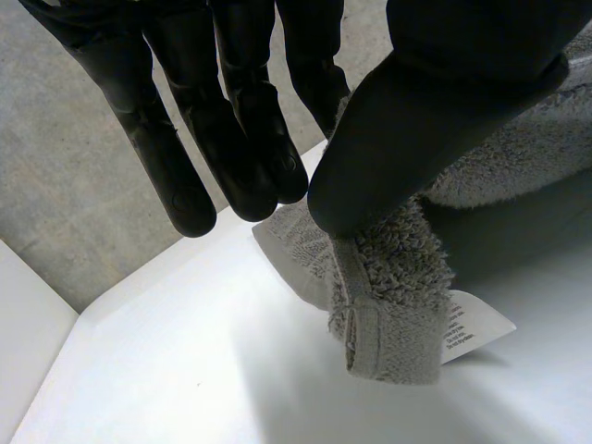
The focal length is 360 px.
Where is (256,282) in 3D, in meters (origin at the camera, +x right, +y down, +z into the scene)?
(-0.037, 0.053, 0.338)

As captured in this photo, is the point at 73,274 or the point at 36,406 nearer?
the point at 36,406

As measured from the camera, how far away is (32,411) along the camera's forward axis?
1.274 feet

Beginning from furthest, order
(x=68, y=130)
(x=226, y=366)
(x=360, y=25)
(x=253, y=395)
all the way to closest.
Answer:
(x=360, y=25) > (x=68, y=130) > (x=226, y=366) > (x=253, y=395)

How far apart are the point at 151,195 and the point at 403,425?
0.587 m

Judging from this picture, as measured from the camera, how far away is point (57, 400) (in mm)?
368

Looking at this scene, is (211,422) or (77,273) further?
(77,273)

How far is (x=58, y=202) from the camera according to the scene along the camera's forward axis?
23.40 inches

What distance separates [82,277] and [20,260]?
94mm

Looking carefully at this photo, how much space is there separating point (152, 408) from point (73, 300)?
1.541 ft

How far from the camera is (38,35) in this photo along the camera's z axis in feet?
1.765

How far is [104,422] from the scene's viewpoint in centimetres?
28.1

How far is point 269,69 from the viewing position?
65.1 centimetres

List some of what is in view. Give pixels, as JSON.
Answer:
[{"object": "towel", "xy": [388, 278]}]

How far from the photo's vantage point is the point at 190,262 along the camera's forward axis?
20.00 inches

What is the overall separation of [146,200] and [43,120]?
0.193 meters

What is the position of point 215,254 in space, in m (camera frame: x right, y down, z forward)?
(-0.107, 0.039, 0.476)

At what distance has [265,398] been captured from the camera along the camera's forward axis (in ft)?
0.672
